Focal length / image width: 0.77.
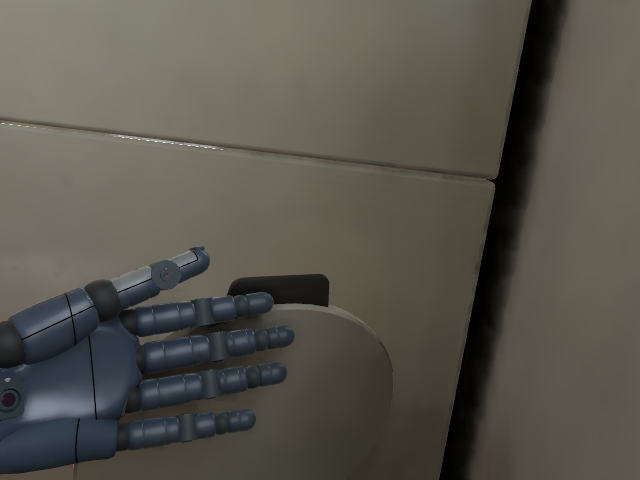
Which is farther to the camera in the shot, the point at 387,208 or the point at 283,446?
the point at 387,208

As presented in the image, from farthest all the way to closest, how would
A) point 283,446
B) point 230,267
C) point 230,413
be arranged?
point 230,267 → point 283,446 → point 230,413

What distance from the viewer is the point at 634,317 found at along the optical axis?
0.837 ft

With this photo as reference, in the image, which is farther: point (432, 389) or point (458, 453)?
point (458, 453)

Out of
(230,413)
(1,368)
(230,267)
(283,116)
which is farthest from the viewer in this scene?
(230,267)

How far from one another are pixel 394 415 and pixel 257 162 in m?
0.297

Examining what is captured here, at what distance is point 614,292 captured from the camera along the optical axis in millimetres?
279

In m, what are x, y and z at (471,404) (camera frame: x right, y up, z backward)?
(0.172, -0.187, -0.561)

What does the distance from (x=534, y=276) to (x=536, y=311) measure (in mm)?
32

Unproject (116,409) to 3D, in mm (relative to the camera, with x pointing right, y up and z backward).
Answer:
(-106, -88, -258)

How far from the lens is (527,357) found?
0.403 meters

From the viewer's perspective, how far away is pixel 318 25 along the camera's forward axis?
0.445m

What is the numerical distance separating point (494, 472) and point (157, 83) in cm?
47.8

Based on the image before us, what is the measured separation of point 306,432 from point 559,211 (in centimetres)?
26.3

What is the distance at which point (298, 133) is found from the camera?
0.468m

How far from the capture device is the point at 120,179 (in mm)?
500

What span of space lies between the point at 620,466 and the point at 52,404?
11.22 inches

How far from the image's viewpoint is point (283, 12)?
1.463ft

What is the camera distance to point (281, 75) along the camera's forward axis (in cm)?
45.8

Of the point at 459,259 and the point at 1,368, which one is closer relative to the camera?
the point at 1,368

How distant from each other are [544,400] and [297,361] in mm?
180

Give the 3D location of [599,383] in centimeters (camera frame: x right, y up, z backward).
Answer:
(15.9, -8.2, -28.1)

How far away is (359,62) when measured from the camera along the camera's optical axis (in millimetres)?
447
